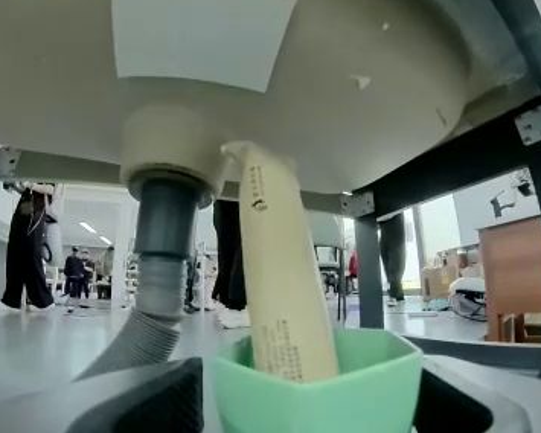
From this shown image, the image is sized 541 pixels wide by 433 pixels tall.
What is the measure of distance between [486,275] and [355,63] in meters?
1.00

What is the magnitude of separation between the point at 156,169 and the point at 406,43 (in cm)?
17.1

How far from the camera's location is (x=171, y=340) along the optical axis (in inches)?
5.29

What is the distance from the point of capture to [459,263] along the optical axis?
2477mm

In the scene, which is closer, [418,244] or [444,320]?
[444,320]

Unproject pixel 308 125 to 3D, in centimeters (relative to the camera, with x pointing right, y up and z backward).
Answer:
(2.6, 6.6, -16.1)

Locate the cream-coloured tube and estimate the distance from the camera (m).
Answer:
(279, 281), 0.097 m

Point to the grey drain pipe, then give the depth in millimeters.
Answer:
[165,241], 136 millimeters

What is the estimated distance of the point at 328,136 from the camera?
0.573 feet

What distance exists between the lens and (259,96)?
0.443 feet

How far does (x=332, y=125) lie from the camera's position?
16.3cm

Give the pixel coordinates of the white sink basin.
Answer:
(208, 14)

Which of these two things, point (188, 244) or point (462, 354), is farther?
point (462, 354)

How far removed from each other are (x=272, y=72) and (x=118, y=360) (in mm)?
180

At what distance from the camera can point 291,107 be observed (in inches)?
5.71

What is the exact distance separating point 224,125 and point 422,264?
4681mm

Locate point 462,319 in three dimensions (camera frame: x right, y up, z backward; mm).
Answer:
(1160, -610, -1007)

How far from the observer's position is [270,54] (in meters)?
0.11

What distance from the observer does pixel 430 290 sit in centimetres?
263.6

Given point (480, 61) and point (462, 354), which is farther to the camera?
point (462, 354)
